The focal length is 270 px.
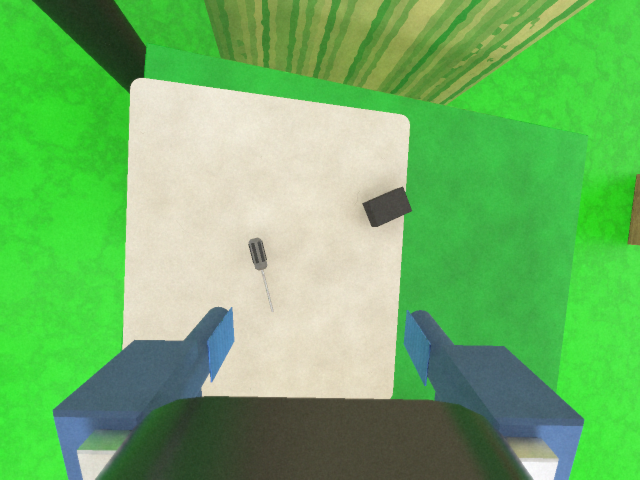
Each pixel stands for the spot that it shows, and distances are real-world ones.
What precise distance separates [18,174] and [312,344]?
1.126 meters

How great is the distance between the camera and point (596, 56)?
1.244m

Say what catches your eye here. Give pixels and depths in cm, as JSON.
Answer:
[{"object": "screwdriver", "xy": [259, 261], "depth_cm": 34.0}, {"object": "block", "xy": [387, 207], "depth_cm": 35.9}]

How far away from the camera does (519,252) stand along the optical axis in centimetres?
43.0

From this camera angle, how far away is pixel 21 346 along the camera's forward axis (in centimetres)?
88.1

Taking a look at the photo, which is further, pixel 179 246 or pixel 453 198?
pixel 453 198

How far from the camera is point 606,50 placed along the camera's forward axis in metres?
1.252

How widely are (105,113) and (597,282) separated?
2185 millimetres

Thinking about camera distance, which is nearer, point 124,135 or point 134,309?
point 134,309

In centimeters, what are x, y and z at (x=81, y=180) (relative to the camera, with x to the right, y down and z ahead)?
(-79.0, -19.7, 89.2)

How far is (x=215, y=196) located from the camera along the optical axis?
1.125 feet

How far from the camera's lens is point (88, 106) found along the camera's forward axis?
34.90 inches

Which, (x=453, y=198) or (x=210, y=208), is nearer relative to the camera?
(x=210, y=208)

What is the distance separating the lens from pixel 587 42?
123.1 cm

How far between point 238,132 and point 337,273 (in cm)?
22.7

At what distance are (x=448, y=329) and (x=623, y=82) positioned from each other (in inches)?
69.05

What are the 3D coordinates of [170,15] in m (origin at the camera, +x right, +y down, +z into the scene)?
(-0.510, -0.766, 0.919)

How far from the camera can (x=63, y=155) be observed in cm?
88.0
